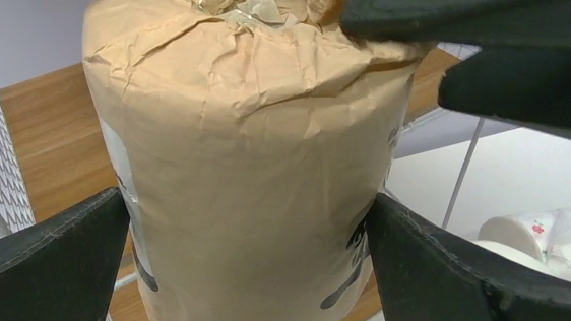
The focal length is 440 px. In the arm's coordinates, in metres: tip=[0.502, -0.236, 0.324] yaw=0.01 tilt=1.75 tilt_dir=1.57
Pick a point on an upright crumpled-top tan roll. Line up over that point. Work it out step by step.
Upright crumpled-top tan roll: pixel (239, 105)
Spot straight below the gripper: (245, 200)
Offset right in the picture ~ 0.003 m
Offset up in the picture ~ -0.023 m (as if seen from straight overhead; perspective puts the point's pixel above the landing spot)
Picture right, in the arm's axes = (cos(yaw), sin(yaw)) = (cos(0.01), sin(0.01)) = (1.000, 0.010)
Picture up, in the arm's axes = (-sin(yaw), cos(yaw)) = (-0.010, 1.000)
Move = offset right * picture right + offset up * picture up = 0.003 * (1.000, 0.010) + (-0.023) * (-0.010, 1.000) = (0.003, -0.023) m
Goal = tip + move = (0.502, -0.236) + (0.003, -0.023) = (0.505, -0.259) m
Distance to move = sqrt(0.003**2 + (-0.023)**2) = 0.023 m
Lined up to begin with (within 0.02 m)? 0.023 >= 0.02, so no
